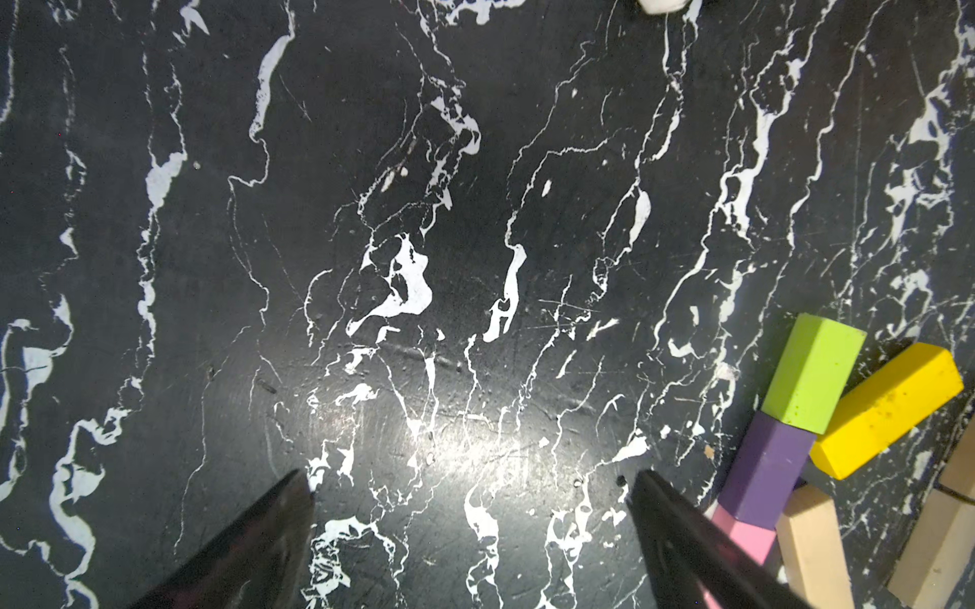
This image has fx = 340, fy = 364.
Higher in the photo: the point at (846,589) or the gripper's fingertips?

the gripper's fingertips

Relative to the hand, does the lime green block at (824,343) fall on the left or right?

right

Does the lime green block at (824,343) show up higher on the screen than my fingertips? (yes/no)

yes

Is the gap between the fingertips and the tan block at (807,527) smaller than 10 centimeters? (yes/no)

no

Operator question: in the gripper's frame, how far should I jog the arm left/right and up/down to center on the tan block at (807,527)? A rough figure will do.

right 8 inches / down 5 inches

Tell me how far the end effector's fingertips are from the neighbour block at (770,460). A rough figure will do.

approximately 8 inches

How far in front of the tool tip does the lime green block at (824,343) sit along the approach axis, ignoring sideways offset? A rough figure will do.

approximately 4 inches

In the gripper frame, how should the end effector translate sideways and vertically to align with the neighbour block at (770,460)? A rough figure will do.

right 7 inches / down 3 inches

